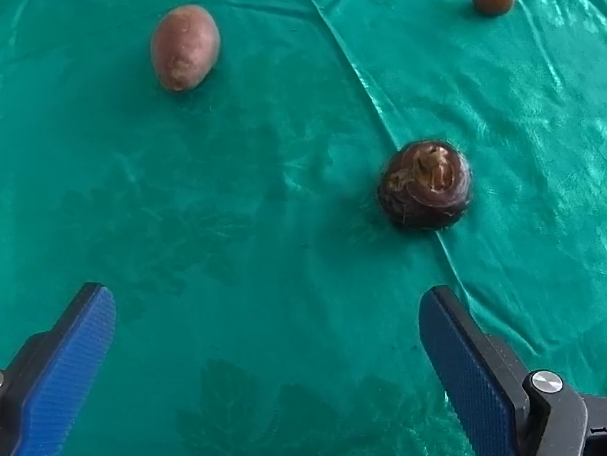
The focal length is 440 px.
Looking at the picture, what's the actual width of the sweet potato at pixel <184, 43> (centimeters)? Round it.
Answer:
4 centimetres
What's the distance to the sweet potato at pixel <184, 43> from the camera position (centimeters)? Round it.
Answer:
23 centimetres
